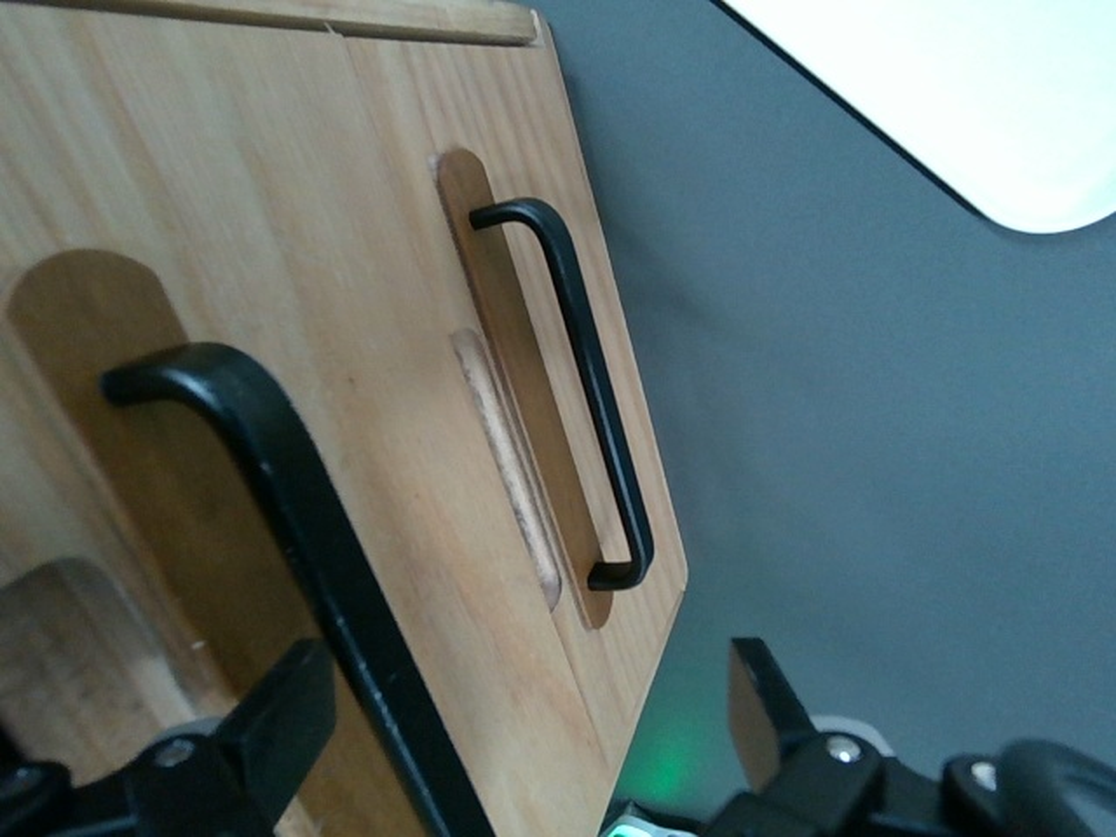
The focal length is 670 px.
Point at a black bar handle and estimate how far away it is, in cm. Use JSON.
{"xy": [215, 379], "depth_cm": 11.3}
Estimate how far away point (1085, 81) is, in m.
0.259
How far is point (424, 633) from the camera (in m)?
0.197
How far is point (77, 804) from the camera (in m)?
0.093
